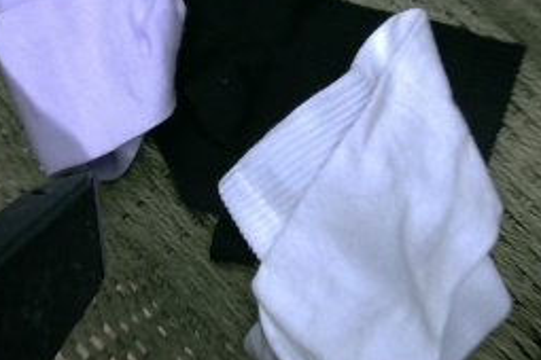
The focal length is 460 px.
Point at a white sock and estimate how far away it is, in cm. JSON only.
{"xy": [361, 198], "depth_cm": 17.4}
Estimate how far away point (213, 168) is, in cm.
22.0
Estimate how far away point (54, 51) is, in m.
0.210
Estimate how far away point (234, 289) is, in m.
0.229
